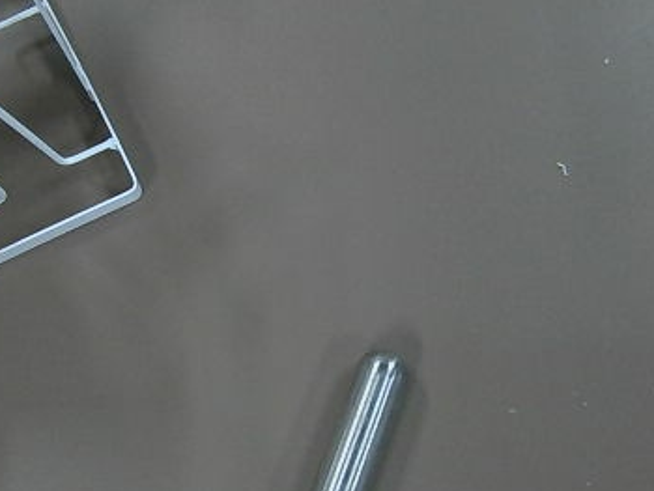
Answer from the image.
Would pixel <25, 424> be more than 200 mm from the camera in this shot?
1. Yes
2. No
1
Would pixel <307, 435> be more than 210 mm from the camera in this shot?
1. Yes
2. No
1
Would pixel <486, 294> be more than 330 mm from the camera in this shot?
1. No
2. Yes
2
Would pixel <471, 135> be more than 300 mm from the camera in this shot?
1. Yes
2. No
1
